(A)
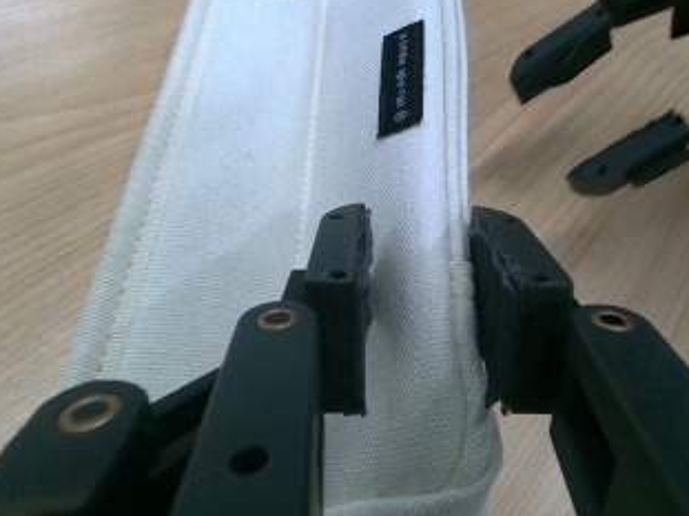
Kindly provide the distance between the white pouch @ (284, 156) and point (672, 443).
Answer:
16 cm
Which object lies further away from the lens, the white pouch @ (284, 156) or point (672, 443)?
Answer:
the white pouch @ (284, 156)
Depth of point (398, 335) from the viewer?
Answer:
10 cm
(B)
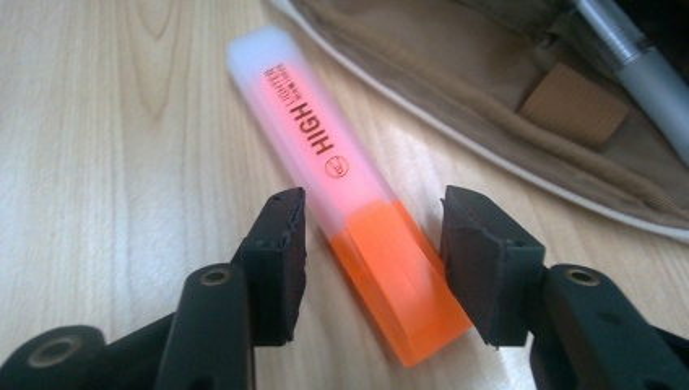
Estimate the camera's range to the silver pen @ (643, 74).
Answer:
11 cm
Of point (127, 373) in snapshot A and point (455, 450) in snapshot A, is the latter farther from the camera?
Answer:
no
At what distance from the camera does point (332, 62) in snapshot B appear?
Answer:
14 cm
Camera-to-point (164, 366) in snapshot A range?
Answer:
14 cm
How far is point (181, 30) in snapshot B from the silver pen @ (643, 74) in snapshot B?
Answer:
17 cm
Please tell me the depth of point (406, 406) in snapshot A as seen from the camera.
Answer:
10 cm
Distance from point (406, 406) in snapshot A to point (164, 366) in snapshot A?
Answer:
7 cm
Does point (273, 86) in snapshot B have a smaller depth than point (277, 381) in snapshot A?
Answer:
no
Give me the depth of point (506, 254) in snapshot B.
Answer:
7 cm
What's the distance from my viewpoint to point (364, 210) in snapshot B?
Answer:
10 cm
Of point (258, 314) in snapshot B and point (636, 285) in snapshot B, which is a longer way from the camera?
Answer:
point (636, 285) in snapshot B
